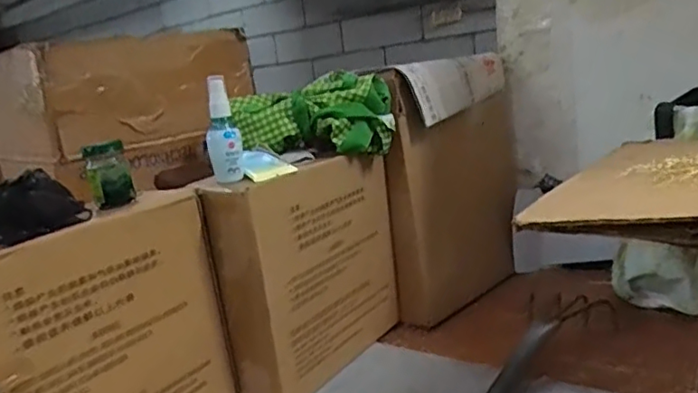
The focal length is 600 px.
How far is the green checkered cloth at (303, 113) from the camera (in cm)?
81.8
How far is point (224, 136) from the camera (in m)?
0.68
